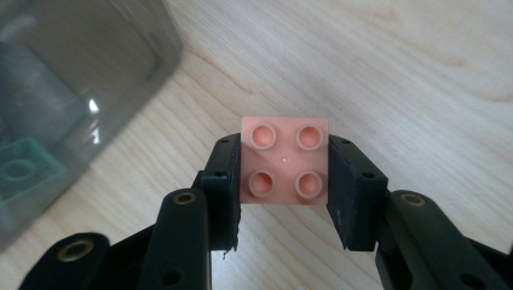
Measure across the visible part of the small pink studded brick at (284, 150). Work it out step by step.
Actual size ~ 3.4 cm
Endpoints: (283, 203), (285, 117)
Apparent size = sqrt((285 - 283)**2 + (203 - 117)**2) = 86 px
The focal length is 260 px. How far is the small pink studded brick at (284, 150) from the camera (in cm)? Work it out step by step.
Depth = focal length * actual size / apparent size = 260 * 3.4 / 86 = 10.3 cm
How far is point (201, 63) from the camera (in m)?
0.168
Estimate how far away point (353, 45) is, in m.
0.163
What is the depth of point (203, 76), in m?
0.167
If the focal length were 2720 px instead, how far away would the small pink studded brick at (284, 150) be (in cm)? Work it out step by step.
Depth = focal length * actual size / apparent size = 2720 * 3.4 / 86 = 107.5 cm
